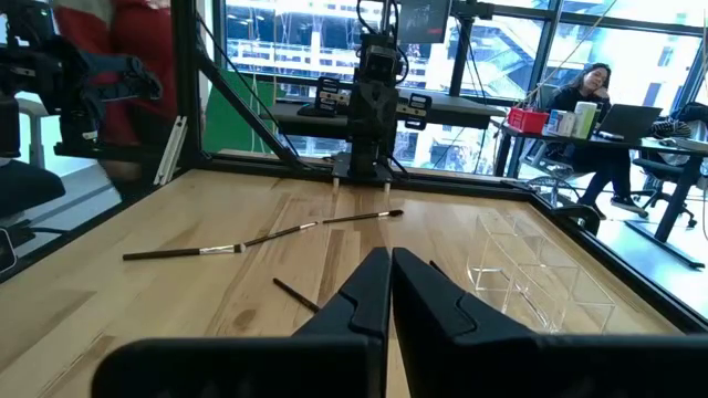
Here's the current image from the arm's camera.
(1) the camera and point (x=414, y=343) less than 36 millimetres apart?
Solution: No.
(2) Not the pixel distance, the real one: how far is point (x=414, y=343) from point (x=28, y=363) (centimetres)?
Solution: 34 centimetres.
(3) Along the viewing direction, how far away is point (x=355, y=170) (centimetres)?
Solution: 75 centimetres.
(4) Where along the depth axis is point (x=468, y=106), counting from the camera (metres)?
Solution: 1.15 metres.
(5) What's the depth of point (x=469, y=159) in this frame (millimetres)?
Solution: 3415 millimetres.
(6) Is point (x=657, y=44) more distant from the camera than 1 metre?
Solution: Yes.
